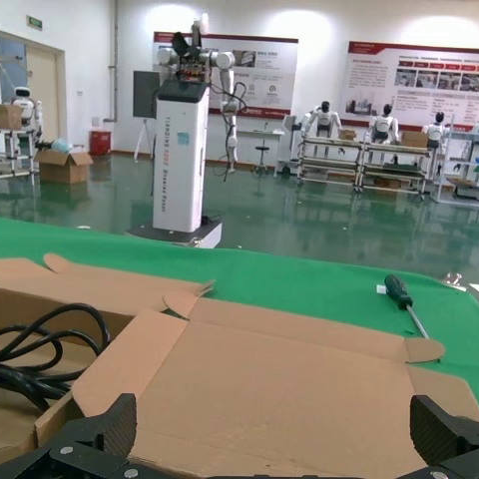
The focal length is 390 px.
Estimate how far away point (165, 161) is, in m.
2.522
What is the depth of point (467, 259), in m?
3.612
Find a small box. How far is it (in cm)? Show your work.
Position in the image: (413, 139)
Edges: (401, 139), (427, 139)
Size in the image = 427 - 401 = 26 px
True size ≈ 39.1 cm
Distance from the camera = focal length × true size / size in the image = 390 × 39.1 / 26 = 586.5 cm
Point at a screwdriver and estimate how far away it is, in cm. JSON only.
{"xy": [395, 288], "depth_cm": 66.0}
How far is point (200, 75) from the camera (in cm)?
253.7
